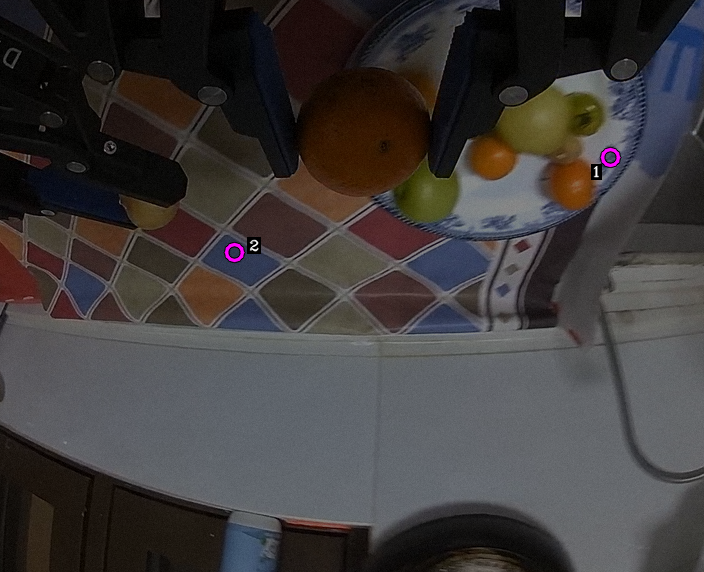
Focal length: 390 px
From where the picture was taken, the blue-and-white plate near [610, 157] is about 23.1 centimeters away.
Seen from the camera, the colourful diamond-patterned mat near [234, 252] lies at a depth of 38.3 centimeters.
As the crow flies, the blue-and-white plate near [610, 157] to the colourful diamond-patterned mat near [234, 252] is 35.6 centimeters.
